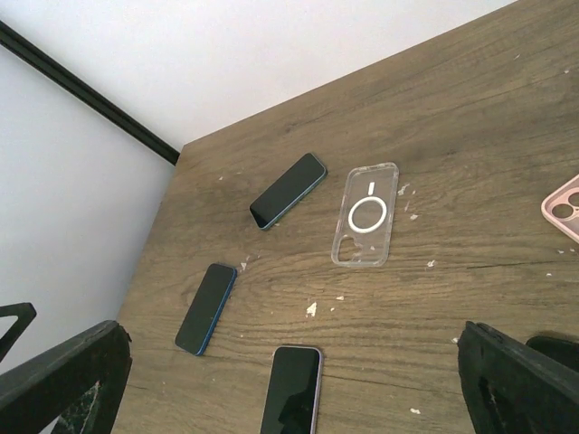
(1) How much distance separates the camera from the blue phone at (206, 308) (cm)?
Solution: 57.4cm
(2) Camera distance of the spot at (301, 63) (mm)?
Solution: 661mm
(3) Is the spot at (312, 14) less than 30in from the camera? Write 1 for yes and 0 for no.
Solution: 1
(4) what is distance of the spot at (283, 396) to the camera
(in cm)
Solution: 42.0cm
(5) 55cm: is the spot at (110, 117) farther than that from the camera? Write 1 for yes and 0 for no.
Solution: 1
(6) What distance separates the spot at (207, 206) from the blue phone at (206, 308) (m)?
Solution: 0.238m
